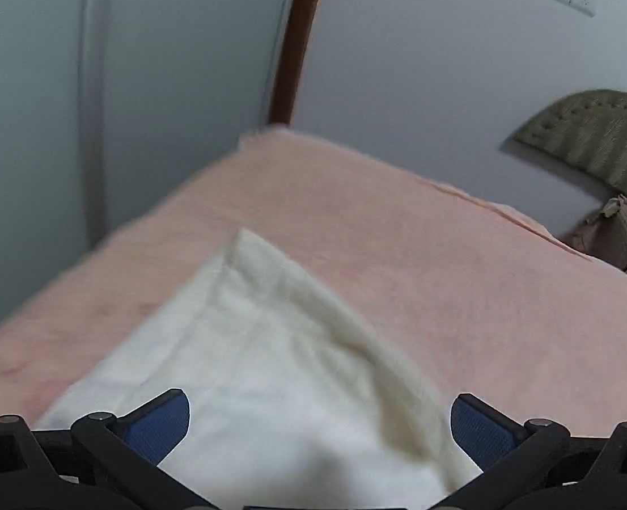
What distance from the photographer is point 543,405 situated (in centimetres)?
26.3

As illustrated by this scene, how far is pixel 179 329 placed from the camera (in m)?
0.24

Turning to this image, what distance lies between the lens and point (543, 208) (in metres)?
1.25

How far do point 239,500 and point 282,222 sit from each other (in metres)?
0.23

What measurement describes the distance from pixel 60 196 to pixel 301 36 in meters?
0.94

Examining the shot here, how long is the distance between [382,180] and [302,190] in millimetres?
108

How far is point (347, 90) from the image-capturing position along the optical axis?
53.17 inches

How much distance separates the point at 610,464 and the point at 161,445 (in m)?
0.12

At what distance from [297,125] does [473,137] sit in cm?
61.0

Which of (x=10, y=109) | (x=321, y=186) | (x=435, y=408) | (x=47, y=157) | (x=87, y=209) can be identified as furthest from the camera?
(x=87, y=209)

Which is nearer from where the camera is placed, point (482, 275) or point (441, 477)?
point (441, 477)

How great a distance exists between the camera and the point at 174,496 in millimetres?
64

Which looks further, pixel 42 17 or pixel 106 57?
pixel 106 57

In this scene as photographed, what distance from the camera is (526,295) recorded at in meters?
0.36

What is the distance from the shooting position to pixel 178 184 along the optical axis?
1.07 meters

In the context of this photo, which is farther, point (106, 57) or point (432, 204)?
point (106, 57)

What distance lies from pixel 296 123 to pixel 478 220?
1137mm

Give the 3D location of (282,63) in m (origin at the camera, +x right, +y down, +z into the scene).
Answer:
(-0.106, -0.647, 1.324)

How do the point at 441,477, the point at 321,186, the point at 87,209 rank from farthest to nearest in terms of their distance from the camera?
1. the point at 87,209
2. the point at 321,186
3. the point at 441,477

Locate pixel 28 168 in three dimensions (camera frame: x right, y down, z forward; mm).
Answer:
(-460, -150, 564)

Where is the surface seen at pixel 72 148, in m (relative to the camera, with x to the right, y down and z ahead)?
(-0.425, -0.197, 0.651)

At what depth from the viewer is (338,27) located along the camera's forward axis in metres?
1.25

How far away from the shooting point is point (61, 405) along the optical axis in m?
0.18
